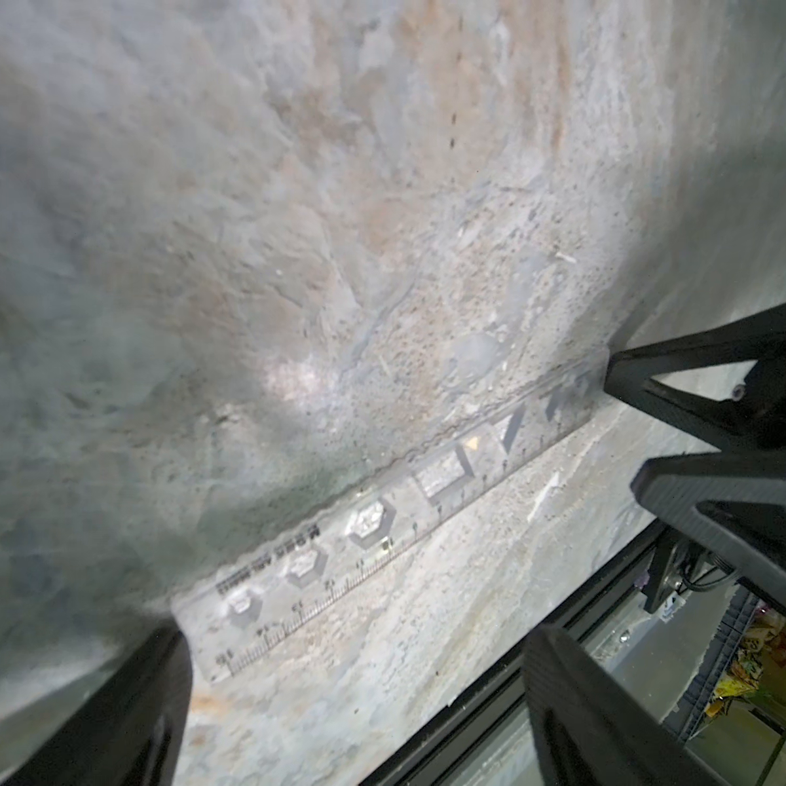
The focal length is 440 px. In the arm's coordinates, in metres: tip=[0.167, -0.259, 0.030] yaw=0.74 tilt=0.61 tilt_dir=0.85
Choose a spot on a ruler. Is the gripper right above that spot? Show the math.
Ruler: pixel (236, 615)
Where the gripper would land: (302, 576)
Offset right in the picture ≈ -0.018 m
Offset up in the picture ≈ -0.002 m
Picture right, in the arm's axes = (cos(yaw), sin(yaw)) = (cos(0.74), sin(0.74)) = (0.738, 0.674)
Picture up, in the arm's axes = (-sin(yaw), cos(yaw)) = (-0.674, 0.738)
Move = offset right × picture right + offset up × picture up = -0.018 × (0.738, 0.674) + (-0.002) × (-0.674, 0.738) = (-0.012, -0.014) m
New position = tip + move = (0.167, -0.259) + (-0.012, -0.014) = (0.155, -0.273) m
Length of the move = √((-0.012)² + (-0.014)²) = 0.018 m
Lined up (within 0.02 m)? 0.018 < 0.02, so yes
